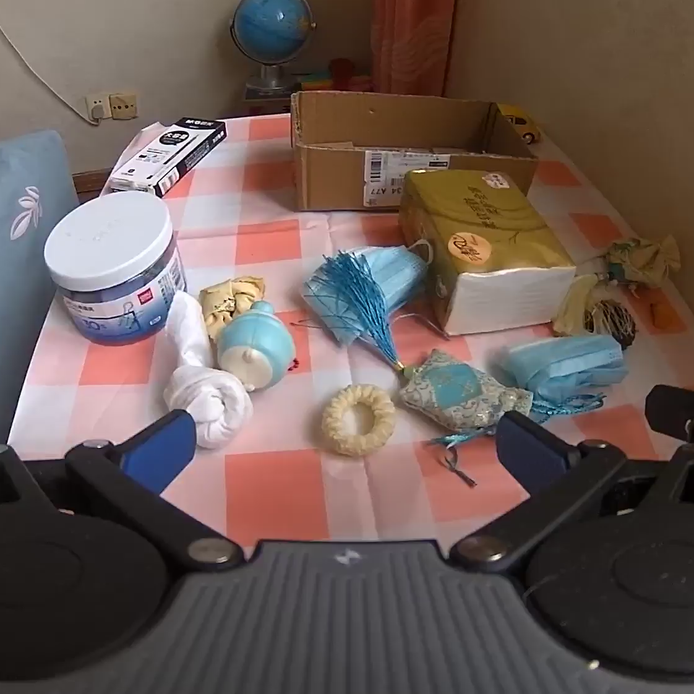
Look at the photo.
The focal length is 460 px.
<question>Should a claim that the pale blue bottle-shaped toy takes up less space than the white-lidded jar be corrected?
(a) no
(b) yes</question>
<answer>a</answer>
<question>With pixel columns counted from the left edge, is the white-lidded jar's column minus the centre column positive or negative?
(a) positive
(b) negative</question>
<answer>b</answer>
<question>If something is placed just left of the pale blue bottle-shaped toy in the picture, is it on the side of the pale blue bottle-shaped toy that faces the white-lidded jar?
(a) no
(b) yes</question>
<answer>b</answer>
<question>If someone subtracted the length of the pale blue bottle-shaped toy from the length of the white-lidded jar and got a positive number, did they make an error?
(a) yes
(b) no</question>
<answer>b</answer>
